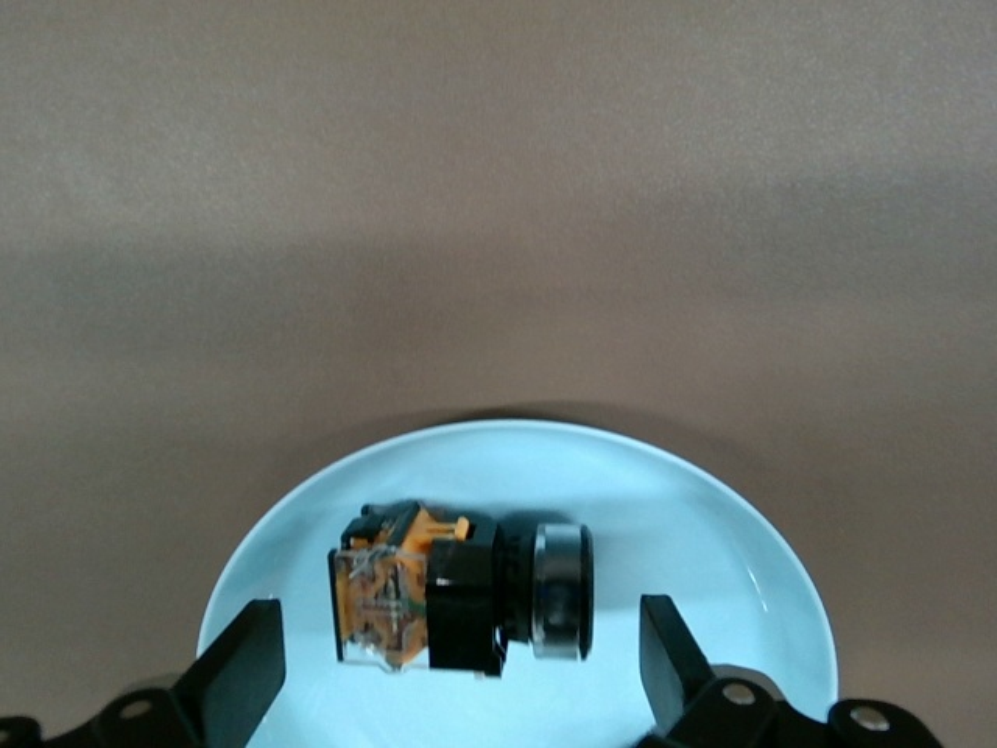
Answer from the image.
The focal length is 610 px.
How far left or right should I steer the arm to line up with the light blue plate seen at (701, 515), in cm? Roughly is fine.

7 cm to the right

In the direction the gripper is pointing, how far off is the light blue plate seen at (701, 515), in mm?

About 7 mm

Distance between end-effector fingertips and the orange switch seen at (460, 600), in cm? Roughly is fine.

About 2 cm

